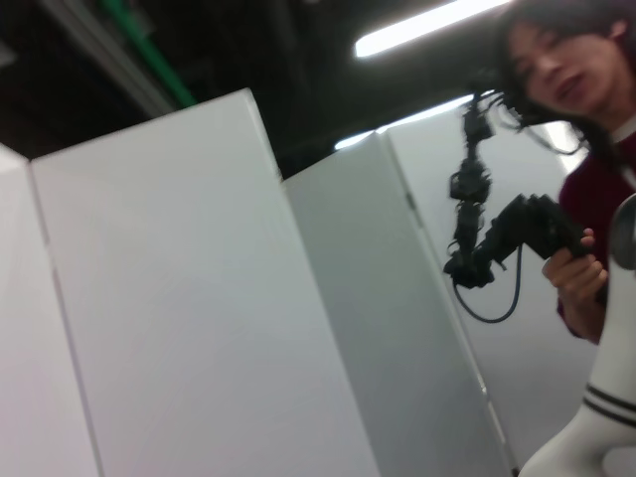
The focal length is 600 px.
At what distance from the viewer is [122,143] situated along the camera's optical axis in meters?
0.96

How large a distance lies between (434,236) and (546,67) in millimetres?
495

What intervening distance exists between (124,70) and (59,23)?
0.39 metres

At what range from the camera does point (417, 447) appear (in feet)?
4.02

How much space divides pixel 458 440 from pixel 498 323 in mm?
246

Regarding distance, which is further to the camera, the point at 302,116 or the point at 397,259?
the point at 302,116

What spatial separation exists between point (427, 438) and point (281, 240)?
1.887 feet

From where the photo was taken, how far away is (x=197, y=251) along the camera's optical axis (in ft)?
3.00

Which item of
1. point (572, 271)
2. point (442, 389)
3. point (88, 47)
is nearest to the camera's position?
point (572, 271)

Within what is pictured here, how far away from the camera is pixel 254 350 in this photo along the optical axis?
876mm

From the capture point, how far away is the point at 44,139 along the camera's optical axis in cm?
347.5

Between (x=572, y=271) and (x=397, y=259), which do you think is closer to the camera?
(x=572, y=271)

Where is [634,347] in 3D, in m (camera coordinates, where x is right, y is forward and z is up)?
(0.278, 0.527, -0.092)

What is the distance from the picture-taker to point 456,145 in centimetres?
137.4

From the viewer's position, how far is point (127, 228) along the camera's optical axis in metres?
0.93

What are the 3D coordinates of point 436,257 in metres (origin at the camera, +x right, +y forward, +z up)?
(0.272, 1.317, -0.037)

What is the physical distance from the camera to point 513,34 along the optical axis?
93.5cm
